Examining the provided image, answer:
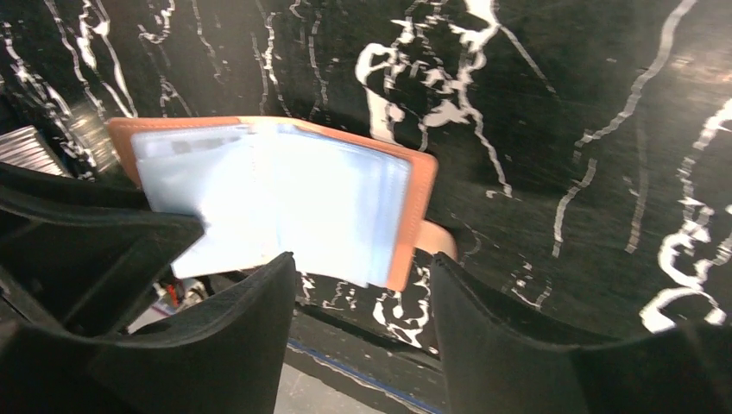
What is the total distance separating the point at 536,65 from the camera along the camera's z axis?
134mm

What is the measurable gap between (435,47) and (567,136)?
62 mm

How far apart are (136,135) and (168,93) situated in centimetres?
8.7

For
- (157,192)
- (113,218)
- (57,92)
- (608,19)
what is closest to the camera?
(608,19)

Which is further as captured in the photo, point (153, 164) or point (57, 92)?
point (57, 92)

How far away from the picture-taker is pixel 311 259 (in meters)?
0.225

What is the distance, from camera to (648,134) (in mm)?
131

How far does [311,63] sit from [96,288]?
0.140m

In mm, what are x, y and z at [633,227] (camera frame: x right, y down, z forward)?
(110, 7, 154)

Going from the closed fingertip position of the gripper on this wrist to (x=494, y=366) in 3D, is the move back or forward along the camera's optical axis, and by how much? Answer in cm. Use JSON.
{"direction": "back", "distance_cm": 7.6}

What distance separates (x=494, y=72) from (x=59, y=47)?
29.9 centimetres

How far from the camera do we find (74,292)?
0.157 meters

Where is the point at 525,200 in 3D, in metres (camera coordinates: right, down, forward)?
(0.072, -0.005, 0.169)

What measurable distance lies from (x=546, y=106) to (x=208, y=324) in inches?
5.33

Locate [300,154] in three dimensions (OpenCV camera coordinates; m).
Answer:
(-0.032, -0.028, 0.185)

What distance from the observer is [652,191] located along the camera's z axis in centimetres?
14.2

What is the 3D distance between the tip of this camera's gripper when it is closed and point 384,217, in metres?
0.053

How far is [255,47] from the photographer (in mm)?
186

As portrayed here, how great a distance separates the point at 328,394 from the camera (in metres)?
0.430

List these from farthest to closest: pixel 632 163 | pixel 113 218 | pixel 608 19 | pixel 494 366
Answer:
pixel 113 218 → pixel 632 163 → pixel 608 19 → pixel 494 366

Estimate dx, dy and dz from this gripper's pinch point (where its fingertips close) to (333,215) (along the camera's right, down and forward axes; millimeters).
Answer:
(-16, -17, 56)

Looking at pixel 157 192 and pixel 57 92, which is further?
pixel 57 92

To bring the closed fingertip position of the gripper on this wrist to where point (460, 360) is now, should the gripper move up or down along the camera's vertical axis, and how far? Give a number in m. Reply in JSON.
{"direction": "down", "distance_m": 0.021}

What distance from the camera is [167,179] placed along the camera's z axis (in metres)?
0.181

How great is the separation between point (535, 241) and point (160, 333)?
0.163 meters

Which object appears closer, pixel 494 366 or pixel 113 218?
pixel 494 366

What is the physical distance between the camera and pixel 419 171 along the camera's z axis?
179 millimetres
